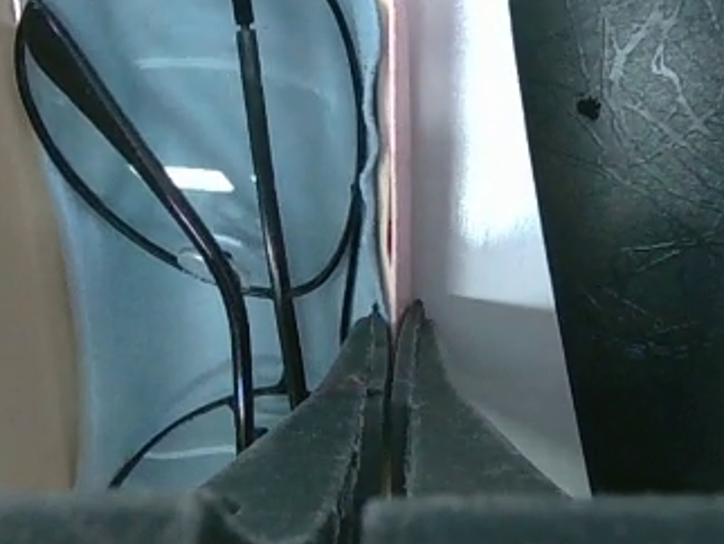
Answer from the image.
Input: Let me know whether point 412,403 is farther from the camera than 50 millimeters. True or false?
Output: true
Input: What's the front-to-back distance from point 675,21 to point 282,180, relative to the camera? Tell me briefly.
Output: Around 61 millimeters deeper.
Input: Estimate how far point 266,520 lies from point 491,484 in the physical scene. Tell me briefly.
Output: Roughly 21 millimeters in a straight line.
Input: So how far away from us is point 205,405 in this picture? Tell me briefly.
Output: It's roughly 167 millimeters from the lens.
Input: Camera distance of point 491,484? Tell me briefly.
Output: About 81 millimeters.
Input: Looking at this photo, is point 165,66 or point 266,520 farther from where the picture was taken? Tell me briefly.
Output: Farther: point 165,66
